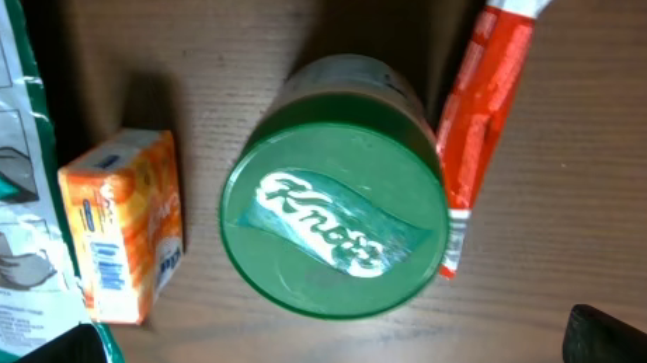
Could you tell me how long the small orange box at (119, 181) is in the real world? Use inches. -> Somewhere around 3.2 inches.
